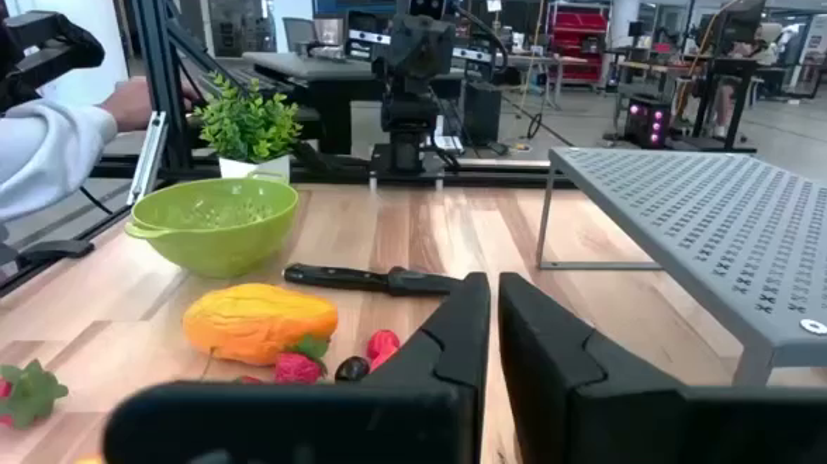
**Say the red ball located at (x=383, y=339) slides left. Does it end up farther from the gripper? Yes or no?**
Yes.

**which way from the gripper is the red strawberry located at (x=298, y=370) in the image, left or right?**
Left.

